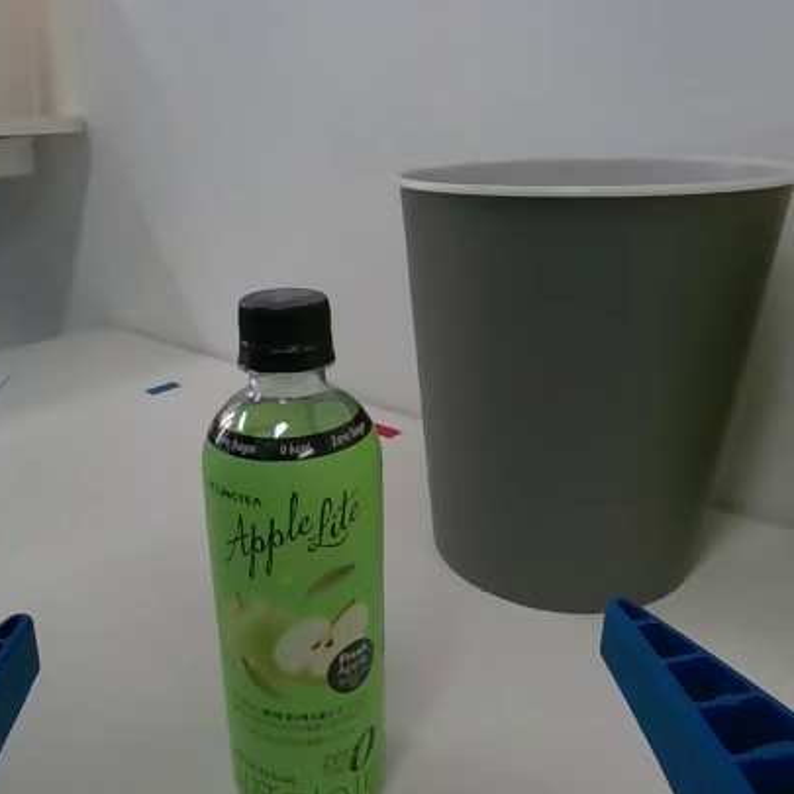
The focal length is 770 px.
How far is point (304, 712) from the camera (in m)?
0.27
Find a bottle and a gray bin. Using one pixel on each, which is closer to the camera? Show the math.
Bottle: at (298, 565), depth ≈ 25.2 cm
Gray bin: at (589, 365), depth ≈ 36.4 cm
Comparison: 25.2 < 36.4
Closer: bottle
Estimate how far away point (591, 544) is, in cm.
40.8
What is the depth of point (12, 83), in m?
0.90
